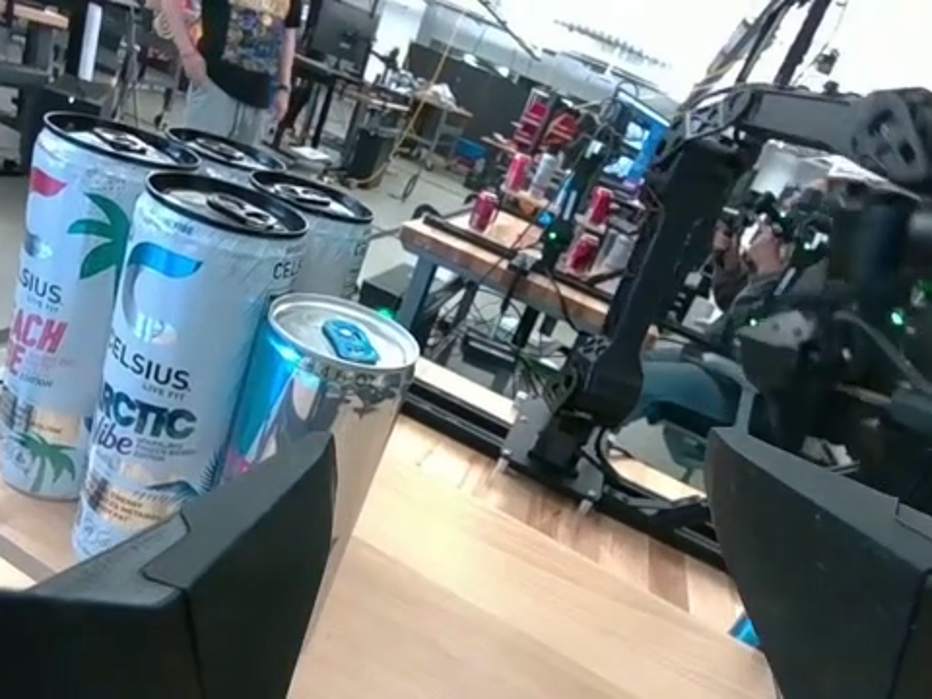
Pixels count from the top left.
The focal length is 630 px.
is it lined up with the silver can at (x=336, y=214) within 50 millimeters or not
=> No.
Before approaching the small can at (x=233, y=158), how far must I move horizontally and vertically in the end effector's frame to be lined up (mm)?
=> Move the gripper 115 millimeters left and 42 millimeters up.
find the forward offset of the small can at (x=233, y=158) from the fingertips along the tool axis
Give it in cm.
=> 20.6 centimeters along the approach axis.
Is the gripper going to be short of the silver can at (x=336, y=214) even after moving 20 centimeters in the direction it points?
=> No.
